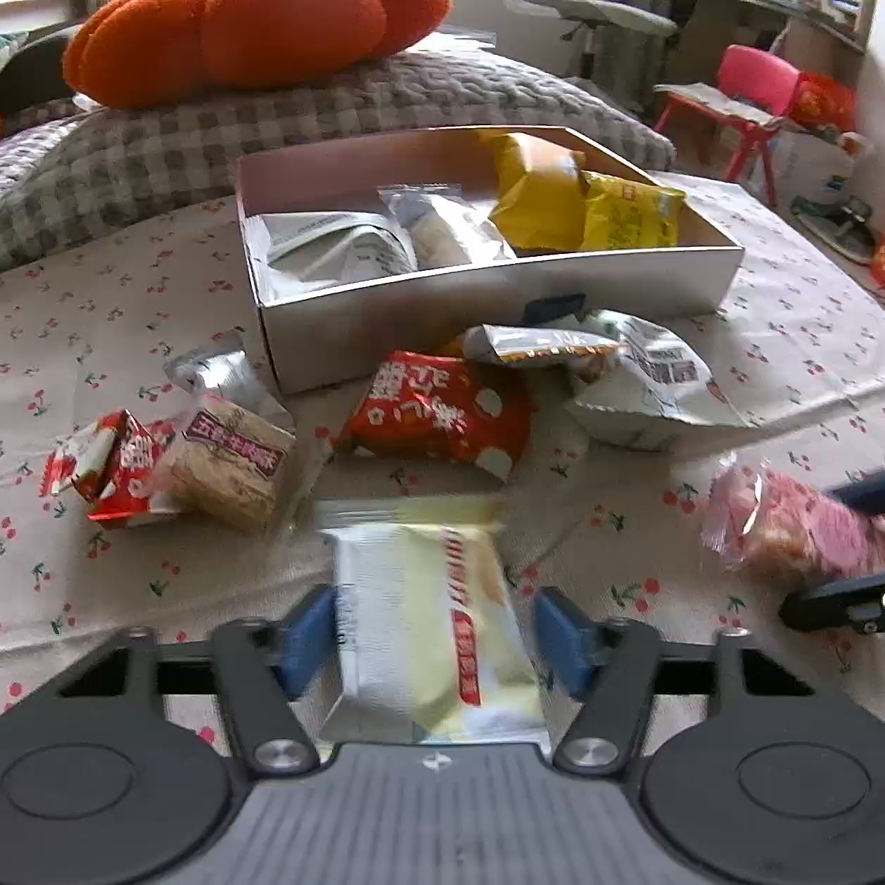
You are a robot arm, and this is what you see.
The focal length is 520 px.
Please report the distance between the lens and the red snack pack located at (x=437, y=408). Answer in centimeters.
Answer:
~17.6 cm
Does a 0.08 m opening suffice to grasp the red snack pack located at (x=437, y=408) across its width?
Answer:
Yes
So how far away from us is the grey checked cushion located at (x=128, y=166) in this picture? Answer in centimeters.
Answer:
~28.6 cm
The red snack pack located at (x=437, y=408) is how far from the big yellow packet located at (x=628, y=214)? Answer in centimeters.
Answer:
~17.6 cm
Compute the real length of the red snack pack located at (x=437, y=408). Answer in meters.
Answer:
~0.061 m
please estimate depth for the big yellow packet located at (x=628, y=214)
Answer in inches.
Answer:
~9.7 in
